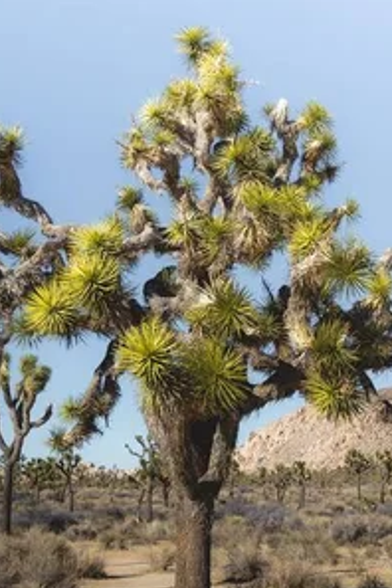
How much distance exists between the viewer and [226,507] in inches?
1413

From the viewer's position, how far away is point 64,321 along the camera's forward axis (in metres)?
8.86

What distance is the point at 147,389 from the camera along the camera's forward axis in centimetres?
815

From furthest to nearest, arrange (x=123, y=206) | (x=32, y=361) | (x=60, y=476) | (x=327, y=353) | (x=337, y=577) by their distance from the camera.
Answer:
(x=60, y=476)
(x=32, y=361)
(x=337, y=577)
(x=123, y=206)
(x=327, y=353)

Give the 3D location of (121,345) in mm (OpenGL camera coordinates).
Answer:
(-766, -530, -8751)

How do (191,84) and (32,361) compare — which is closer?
(191,84)

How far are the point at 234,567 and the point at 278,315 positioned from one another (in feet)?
24.9

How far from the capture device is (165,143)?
37.8ft

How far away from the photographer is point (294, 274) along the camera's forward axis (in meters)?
8.97

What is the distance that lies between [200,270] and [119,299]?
1.66m

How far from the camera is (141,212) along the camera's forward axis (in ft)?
37.3

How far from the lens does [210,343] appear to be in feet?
27.8

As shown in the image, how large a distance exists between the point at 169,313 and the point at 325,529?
17860 millimetres

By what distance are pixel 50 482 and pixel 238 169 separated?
35.9 m

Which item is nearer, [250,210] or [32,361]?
[250,210]

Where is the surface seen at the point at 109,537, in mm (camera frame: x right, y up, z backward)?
(-2548, -7200, -25030)

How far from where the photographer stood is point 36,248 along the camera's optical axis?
11.3 meters

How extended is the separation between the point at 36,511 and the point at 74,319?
1022 inches

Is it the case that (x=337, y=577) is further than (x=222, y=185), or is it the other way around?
(x=337, y=577)

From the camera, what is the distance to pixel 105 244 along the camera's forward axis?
366 inches

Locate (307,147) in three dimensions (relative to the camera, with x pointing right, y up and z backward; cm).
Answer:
(158, 208, -1205)

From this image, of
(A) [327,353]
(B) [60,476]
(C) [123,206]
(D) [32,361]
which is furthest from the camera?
(B) [60,476]

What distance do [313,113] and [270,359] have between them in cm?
443
